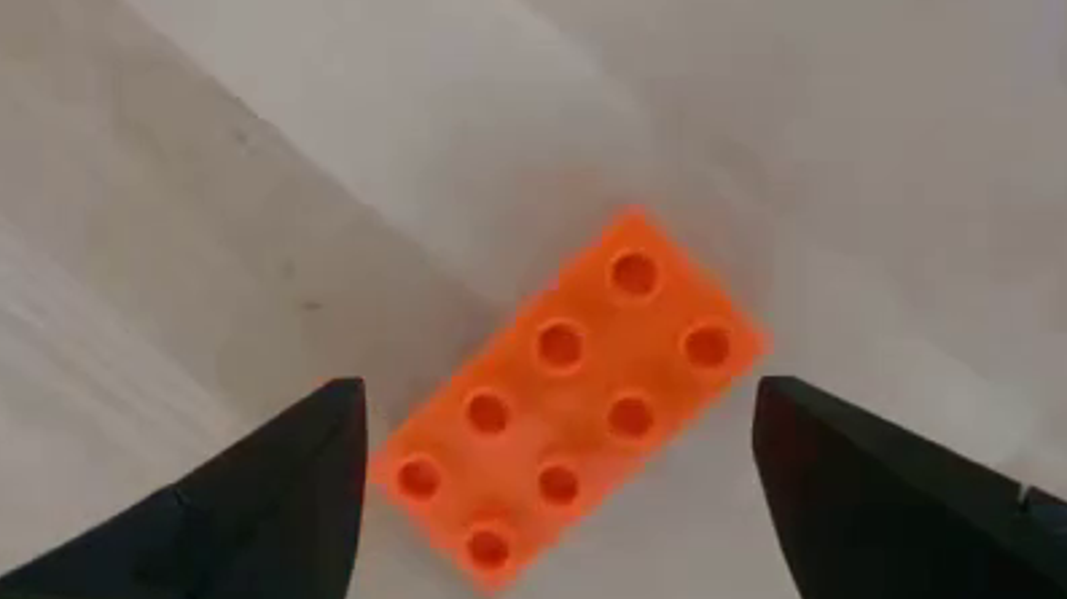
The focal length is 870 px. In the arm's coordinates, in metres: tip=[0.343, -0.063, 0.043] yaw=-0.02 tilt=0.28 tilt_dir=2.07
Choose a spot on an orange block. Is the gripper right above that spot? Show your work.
Orange block: at (630, 342)
Going straight down, the gripper lands at: (569, 362)
Gap right in the picture: about 0.009 m
Gap up in the picture: about 0.003 m
Picture right, in the arm's axes = (cos(yaw), sin(yaw)) = (cos(-0.02), sin(-0.02)) = (1.000, -0.020)
Picture up, in the arm's axes = (-sin(yaw), cos(yaw)) = (0.020, 1.000)
Move = gap right * picture right + gap up * picture up = 0.009 * (1.000, -0.020) + 0.003 * (0.020, 1.000) = (0.009, 0.003) m
Goal = tip + move = (0.343, -0.063) + (0.009, 0.003) = (0.352, -0.060) m
Distance to move = sqrt(0.009^2 + 0.003^2) = 0.009 m
Lined up (within 0.02 m)? 0.009 < 0.02, so yes
